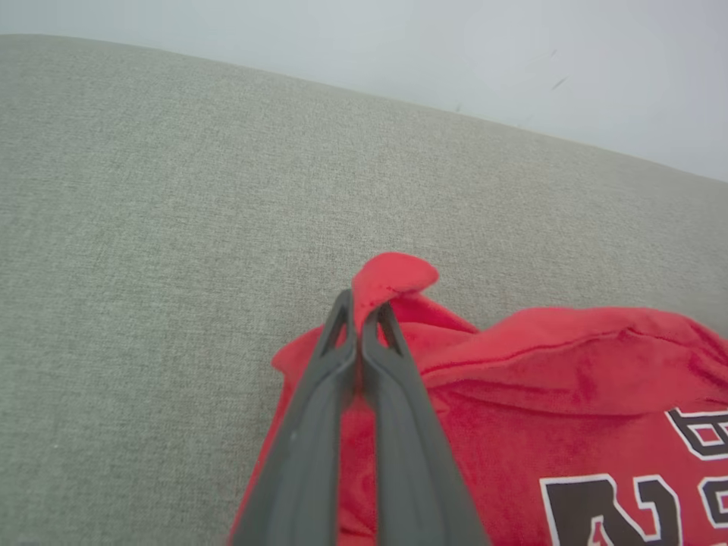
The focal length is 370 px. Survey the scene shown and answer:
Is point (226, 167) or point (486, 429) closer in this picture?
point (486, 429)

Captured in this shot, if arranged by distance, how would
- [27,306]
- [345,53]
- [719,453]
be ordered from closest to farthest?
[27,306] < [719,453] < [345,53]

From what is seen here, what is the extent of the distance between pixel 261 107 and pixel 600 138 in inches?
20.95

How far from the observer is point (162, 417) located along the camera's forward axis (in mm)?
141

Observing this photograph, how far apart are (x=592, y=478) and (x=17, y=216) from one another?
29.8 cm

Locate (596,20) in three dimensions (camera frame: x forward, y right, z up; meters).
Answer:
(0.423, 0.276, 0.301)

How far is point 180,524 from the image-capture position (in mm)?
127

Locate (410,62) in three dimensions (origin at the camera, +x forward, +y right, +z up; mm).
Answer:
(458, 58, 267)

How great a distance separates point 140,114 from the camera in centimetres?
23.4

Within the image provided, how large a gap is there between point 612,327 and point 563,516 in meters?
0.09

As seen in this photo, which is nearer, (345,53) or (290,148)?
(290,148)

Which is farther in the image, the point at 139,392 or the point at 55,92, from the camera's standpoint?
the point at 55,92

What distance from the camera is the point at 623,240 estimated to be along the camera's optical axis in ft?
0.91

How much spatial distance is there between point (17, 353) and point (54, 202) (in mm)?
83

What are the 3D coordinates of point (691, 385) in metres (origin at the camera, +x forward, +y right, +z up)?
(0.194, 0.172, -0.060)

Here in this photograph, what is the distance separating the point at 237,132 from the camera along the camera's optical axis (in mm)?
243

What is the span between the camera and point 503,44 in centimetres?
44.5

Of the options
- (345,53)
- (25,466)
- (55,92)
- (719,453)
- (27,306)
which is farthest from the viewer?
(345,53)

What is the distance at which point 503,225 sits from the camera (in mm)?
249

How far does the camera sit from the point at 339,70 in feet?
1.51

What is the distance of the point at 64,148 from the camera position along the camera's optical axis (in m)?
0.20

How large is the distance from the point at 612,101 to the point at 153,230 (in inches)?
23.71

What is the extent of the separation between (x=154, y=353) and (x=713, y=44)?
0.69 m
